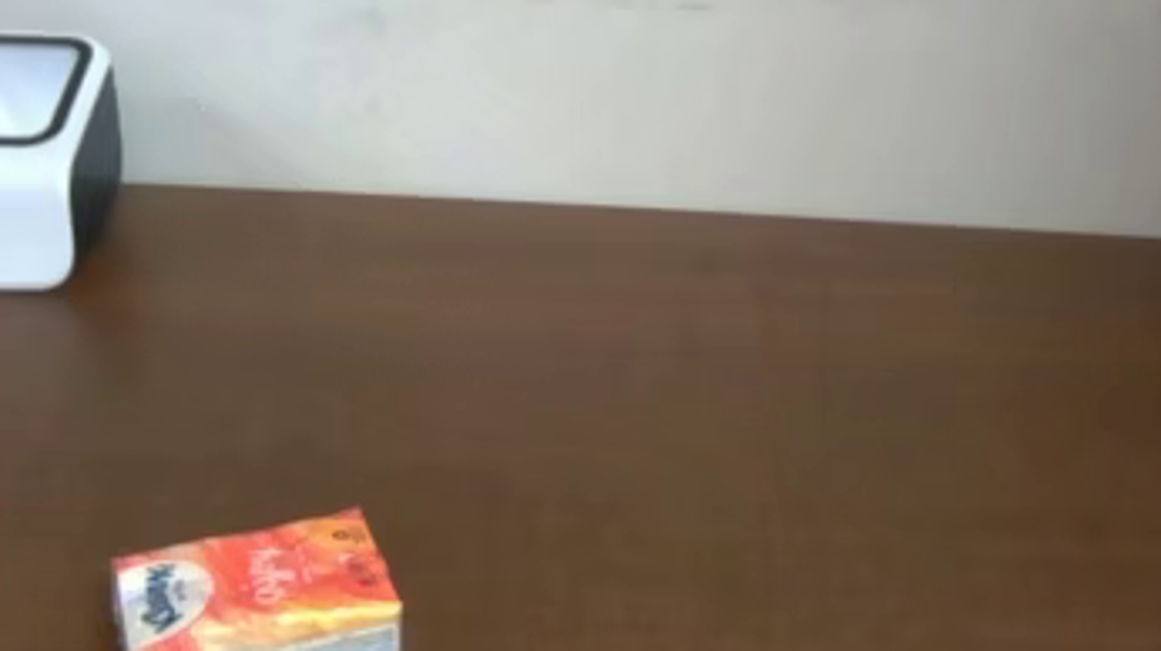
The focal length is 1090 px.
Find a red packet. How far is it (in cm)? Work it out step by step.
Pixel: (253, 612)
Opposite edges: (124, 646), (390, 590)
Span in the image = sqrt((390 - 124)**2 + (646 - 590)**2) = 272 px
Physical span ~ 7.2 cm
Depth = focal length * physical span / span in the image = 1090 * 7.2 / 272 = 28.9 cm
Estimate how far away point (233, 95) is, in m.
0.611
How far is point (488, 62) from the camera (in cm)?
60.0
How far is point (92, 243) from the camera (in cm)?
54.7
